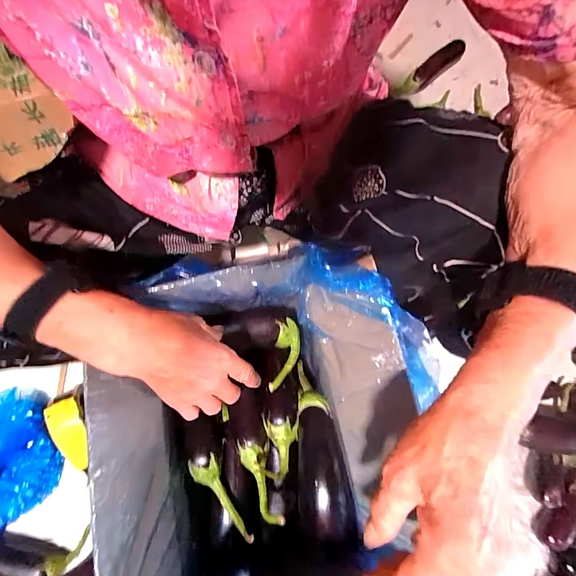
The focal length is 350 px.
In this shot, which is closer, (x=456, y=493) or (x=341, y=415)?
(x=456, y=493)

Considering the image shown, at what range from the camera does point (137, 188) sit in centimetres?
40.6

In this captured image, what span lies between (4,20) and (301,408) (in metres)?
0.38

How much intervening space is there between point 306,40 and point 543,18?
0.438 feet

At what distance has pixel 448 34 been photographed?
3.064ft

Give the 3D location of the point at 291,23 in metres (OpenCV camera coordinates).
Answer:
(0.000, -0.173, 0.255)

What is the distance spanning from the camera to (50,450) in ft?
1.80

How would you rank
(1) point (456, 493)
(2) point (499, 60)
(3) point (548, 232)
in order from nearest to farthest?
(1) point (456, 493) → (3) point (548, 232) → (2) point (499, 60)

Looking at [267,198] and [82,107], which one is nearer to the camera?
[82,107]

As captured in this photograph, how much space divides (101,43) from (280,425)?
0.35 metres

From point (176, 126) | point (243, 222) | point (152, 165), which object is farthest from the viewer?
point (243, 222)

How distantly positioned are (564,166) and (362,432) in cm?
25.6

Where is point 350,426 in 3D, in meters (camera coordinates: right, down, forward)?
(0.062, 0.143, 0.349)

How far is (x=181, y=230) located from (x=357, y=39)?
0.28 metres

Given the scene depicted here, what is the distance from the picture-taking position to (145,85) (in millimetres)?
264

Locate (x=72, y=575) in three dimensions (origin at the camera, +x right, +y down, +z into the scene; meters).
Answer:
(-0.352, 0.471, 0.497)

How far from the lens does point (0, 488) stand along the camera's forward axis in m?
0.48

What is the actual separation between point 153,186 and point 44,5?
0.695 ft

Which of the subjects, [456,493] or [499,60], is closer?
[456,493]

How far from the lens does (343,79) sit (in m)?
0.32

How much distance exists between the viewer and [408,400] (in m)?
0.32

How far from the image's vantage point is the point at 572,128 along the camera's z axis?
0.797ft

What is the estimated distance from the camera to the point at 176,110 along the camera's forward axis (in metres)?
0.29
